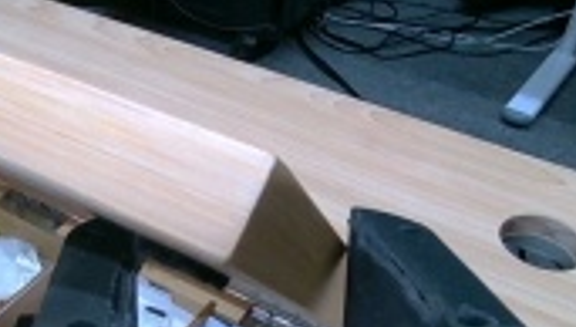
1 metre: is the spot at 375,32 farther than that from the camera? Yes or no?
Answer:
Yes.
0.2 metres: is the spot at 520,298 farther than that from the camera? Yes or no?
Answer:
Yes.
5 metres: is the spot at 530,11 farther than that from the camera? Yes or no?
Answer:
No.
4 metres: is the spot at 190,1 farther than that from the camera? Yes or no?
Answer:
No.
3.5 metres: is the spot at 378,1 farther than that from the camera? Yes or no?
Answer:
No.
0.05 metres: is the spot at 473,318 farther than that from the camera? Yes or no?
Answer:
Yes.
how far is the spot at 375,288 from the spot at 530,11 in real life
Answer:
About 2.26 metres.
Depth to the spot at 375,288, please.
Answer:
About 0.09 metres.
